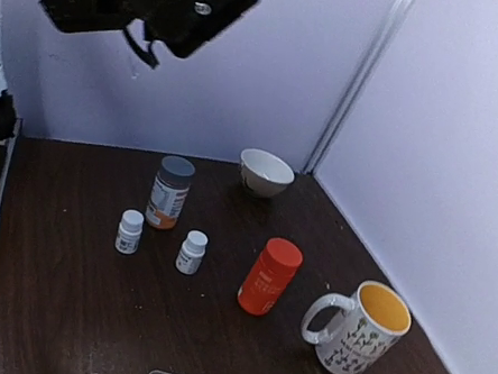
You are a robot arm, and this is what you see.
distance the small cap located at (132, 219) and the lid located at (285, 255)
Tell me briefly.
Answer:
Around 20.8 cm, point to point.
What's the z-distance of the lid located at (285, 255) from the camera? Tell me briefly.
Answer:
Its depth is about 48.7 cm.
Estimate the lid located at (285, 255)'s real width, not how big it looks in the image. Tell me briefly.
Answer:
Close to 5.1 cm.
How far into the scene is the small cap located at (132, 219), counting from the camera? Tell me briefly.
Answer:
Depth: 49.0 cm.
Checking: how far is the small white bottle located at (190, 256) from my camera right now? Tell me briefly.
Answer:
About 51.5 cm.
